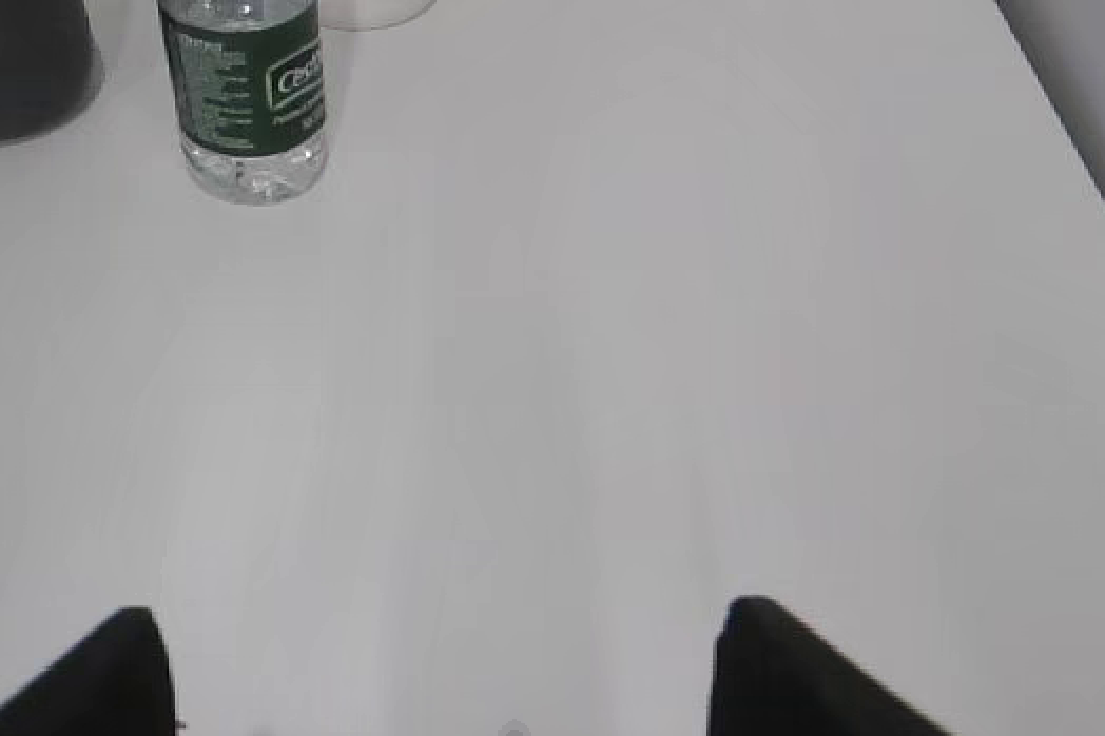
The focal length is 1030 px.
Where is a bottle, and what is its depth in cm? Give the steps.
Pixel: (247, 64)
Opposite edges: (178, 105), (323, 93)
Apparent size = √((323 − 178)² + (105 − 93)²) = 145 px
True size ≈ 5.3 cm
Depth = focal length × true size / apparent size = 1030 × 5.3 / 145 = 37.6 cm
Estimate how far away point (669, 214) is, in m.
0.417
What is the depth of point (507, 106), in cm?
45.2
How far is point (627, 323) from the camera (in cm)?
38.4
